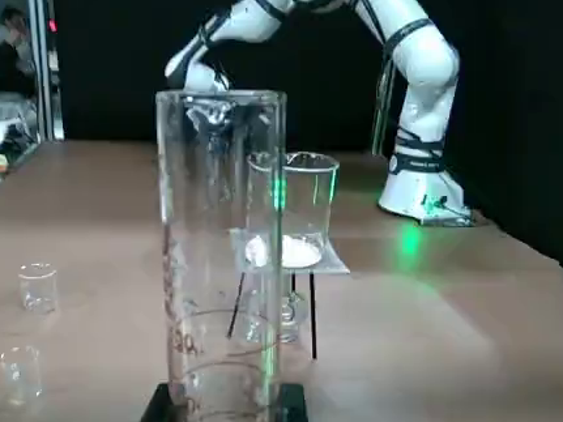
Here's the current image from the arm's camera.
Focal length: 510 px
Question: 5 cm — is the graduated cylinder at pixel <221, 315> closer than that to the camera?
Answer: No.

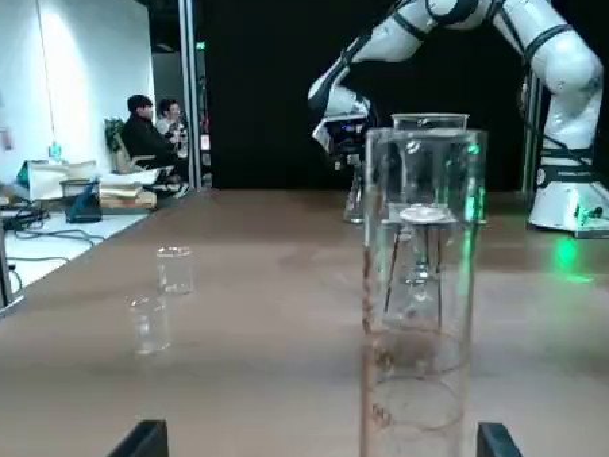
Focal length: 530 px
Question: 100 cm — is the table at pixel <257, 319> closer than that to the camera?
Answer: Yes.

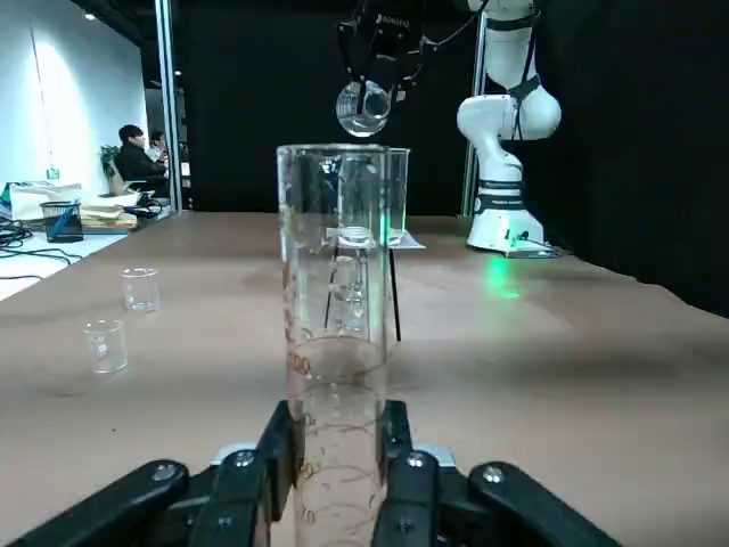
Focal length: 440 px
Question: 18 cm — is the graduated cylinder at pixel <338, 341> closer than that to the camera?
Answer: Yes.

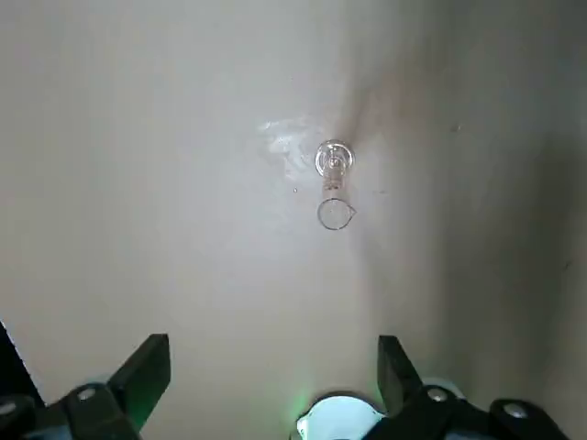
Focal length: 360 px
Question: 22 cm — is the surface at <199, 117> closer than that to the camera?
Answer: No.

